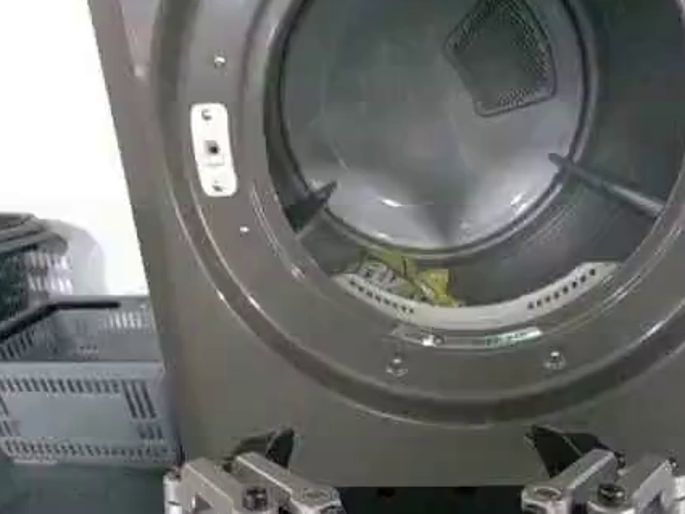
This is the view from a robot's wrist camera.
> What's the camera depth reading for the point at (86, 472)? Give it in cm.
7 cm
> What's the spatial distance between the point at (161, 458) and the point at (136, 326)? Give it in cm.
3 cm
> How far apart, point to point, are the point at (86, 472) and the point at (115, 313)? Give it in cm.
3 cm
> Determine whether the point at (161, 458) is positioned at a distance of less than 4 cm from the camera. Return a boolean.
false
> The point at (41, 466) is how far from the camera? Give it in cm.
7 cm
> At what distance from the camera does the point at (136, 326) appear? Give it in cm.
9 cm
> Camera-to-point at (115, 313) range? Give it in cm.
9 cm
